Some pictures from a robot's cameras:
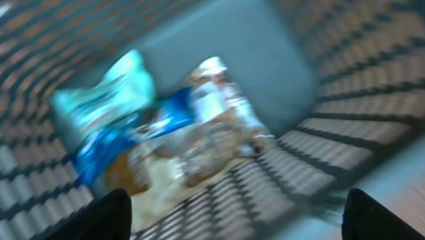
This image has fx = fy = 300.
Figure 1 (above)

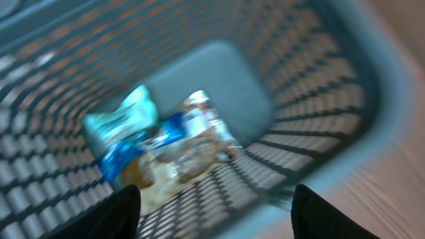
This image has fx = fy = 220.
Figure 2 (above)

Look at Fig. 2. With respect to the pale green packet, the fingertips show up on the right side of the frame.
